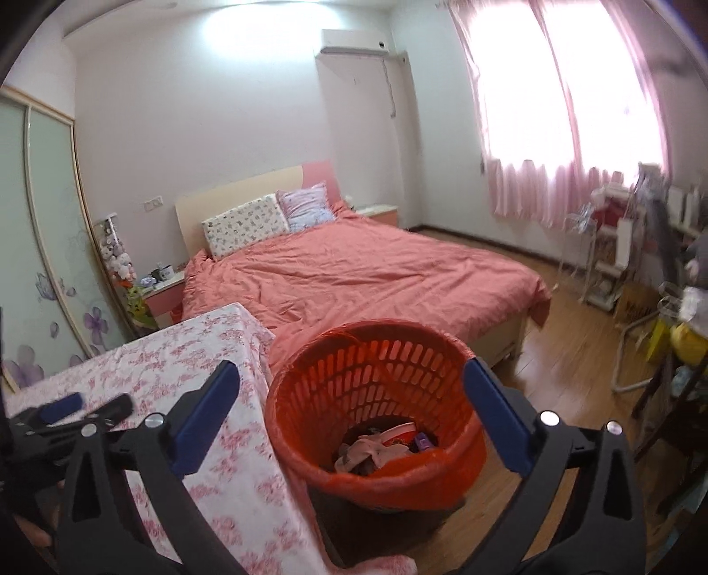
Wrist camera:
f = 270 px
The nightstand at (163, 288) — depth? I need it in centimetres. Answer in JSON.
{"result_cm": 177.4}
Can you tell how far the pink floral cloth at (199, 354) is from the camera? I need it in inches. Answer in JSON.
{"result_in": 16.8}
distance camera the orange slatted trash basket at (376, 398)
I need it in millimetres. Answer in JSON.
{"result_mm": 497}
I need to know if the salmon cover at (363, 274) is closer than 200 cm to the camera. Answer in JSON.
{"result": true}
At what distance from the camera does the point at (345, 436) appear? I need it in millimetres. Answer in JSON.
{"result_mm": 482}
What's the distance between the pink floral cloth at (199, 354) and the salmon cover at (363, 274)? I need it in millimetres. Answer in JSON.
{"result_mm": 913}
